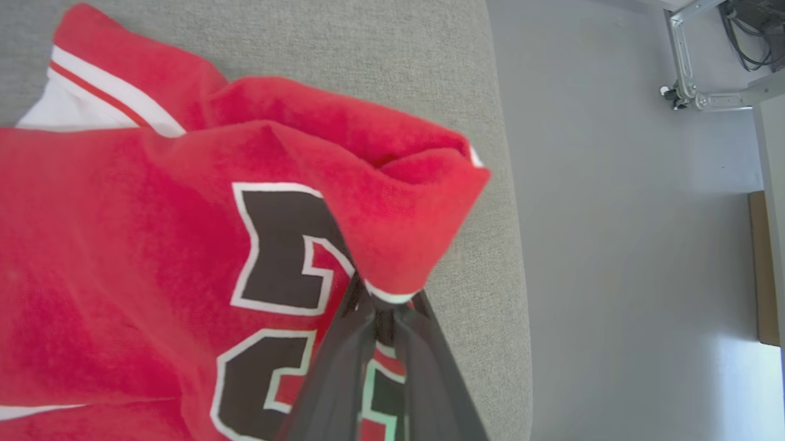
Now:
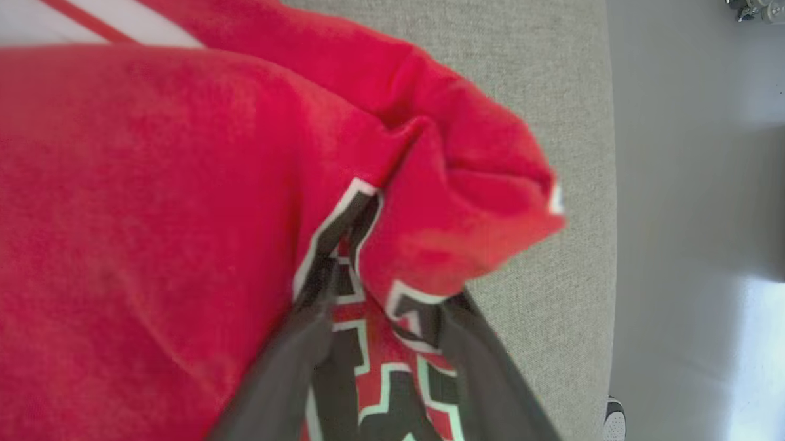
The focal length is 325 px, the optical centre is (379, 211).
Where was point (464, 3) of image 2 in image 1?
[396, 102]
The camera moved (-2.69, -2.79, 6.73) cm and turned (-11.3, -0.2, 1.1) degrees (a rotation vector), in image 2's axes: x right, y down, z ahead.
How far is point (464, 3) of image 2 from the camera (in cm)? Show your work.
Same point in image 1: (396, 102)
Lens distortion: small
With the camera's turn undone = (396, 102) rotated by (11.3, 0.2, -1.1) degrees = (396, 24)
Parallax in x = 396 − 464 = -68 px
Pixels from centre = 396 − 379 = 17 px
Depth = (focal length × move right − pixels from centre × move ahead) / parallax = (325 × (-2.69) − 17 × 6.73) / (-68) = (-874.25 − 114.41) / (-68) = -988.66 / (-68) = 14.5 cm
